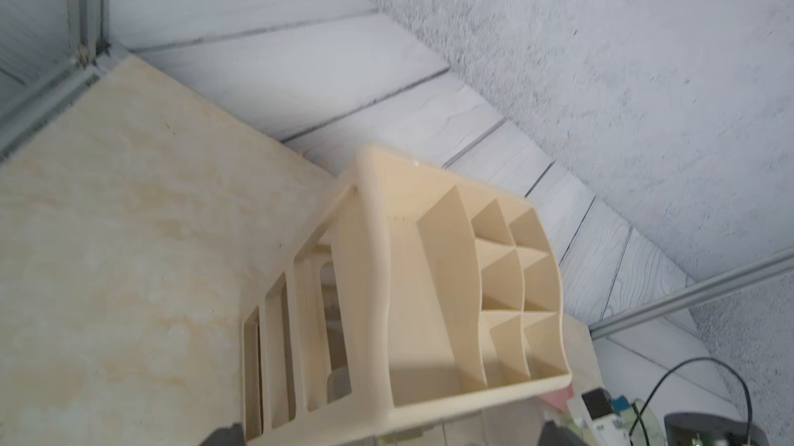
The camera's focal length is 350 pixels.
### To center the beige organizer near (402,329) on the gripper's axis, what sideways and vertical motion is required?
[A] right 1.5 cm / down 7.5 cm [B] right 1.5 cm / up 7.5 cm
[A]

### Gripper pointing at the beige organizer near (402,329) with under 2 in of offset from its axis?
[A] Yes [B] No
[B]

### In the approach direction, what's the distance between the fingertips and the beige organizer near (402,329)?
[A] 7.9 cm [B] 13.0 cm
[B]

